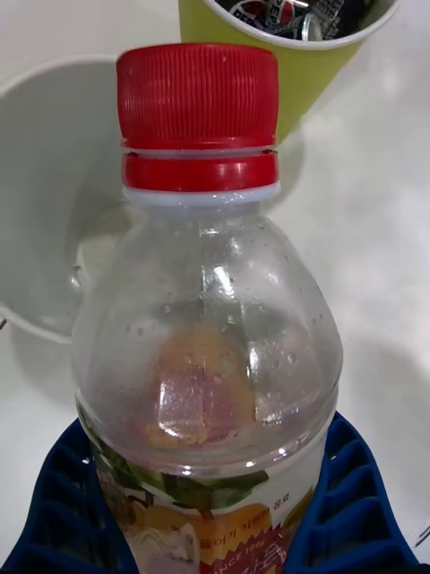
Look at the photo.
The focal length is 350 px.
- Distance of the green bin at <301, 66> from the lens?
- around 0.289 metres
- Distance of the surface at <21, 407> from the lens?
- around 0.422 metres
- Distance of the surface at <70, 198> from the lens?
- around 0.370 metres
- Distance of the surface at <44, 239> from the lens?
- around 0.357 metres
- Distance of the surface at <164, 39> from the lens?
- around 0.503 metres
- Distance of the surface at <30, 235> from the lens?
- around 0.333 metres
